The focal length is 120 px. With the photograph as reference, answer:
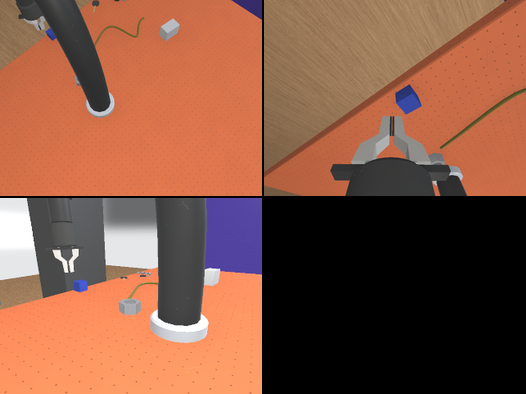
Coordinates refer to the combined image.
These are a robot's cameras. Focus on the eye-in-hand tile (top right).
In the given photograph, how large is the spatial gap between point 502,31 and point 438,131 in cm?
19.1

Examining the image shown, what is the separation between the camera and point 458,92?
0.200 metres

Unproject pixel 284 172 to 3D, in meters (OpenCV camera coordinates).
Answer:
(-0.300, 0.203, 0.320)

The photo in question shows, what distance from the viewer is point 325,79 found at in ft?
3.024

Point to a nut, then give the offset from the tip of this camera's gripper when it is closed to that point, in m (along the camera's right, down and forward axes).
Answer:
(437,159), offset (0.105, 0.118, 0.134)

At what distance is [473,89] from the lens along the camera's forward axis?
0.198m

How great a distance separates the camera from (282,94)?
98.2 cm

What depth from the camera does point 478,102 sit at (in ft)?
0.702

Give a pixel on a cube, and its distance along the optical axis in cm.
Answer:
[407,100], 16.9 cm

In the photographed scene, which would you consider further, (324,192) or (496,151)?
(324,192)

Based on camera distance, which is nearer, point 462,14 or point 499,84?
point 499,84

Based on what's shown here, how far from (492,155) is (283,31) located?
118.8cm

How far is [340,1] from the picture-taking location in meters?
0.667

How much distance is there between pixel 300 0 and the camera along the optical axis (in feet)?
2.157

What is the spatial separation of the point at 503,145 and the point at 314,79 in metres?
1.126

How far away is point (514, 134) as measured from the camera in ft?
0.890

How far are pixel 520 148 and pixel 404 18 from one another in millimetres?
796

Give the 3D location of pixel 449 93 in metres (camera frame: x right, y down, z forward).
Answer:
(0.092, -0.007, 0.201)
